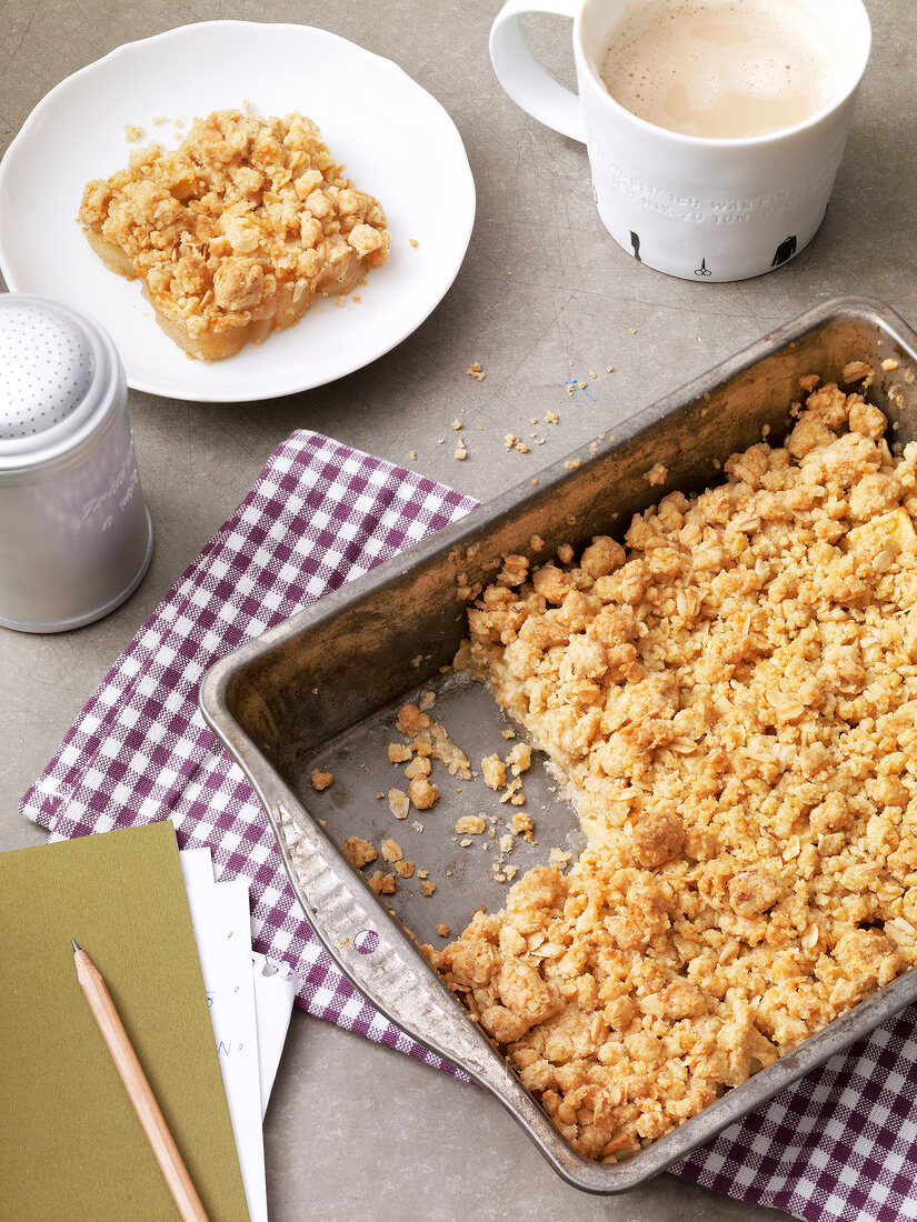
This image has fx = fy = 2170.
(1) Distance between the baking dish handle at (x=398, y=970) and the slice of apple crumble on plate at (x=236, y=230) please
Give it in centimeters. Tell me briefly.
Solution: Roughly 29.5 cm.
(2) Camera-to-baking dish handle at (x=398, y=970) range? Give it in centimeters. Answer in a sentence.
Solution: The depth is 70.0 cm.
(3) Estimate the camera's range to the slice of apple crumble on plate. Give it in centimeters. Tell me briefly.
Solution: About 82.3 cm.
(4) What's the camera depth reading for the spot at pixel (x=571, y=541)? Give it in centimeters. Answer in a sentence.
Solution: The camera is 77.0 cm from the spot at pixel (x=571, y=541).
